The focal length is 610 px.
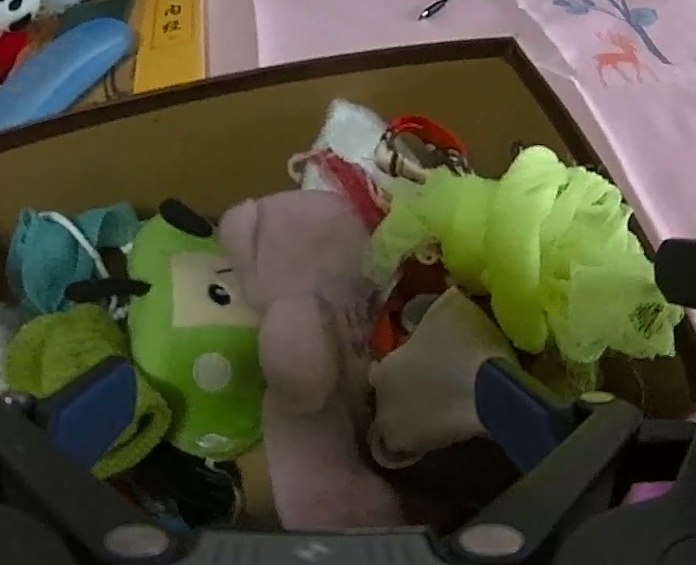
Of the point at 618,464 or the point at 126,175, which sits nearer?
the point at 618,464

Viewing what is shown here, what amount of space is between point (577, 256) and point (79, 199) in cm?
23.8

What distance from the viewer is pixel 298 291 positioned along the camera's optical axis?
8.79 inches

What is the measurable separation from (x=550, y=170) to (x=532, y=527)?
0.495 feet

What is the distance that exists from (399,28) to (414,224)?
0.999 feet

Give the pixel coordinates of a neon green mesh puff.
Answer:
(542, 247)

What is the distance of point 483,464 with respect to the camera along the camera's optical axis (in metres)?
0.190

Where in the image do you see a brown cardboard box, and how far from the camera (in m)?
(222,118), 0.276 m

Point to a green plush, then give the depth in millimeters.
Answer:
[193,320], 231 millimeters

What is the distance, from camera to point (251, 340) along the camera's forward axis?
0.231 meters

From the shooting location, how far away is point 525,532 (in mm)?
65

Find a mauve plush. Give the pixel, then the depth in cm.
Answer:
[298, 296], 22.2 cm

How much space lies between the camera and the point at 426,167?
0.249m

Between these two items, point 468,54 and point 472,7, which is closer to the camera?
point 468,54

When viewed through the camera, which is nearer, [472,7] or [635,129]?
[635,129]

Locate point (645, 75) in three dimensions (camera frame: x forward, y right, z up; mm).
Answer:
(410, 234, 154)

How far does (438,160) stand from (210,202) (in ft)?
0.408

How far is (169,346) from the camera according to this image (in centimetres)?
22.4

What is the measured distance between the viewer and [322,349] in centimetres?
20.8

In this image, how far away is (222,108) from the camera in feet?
0.894

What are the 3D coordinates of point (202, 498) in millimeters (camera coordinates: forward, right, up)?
(244, -61, -95)
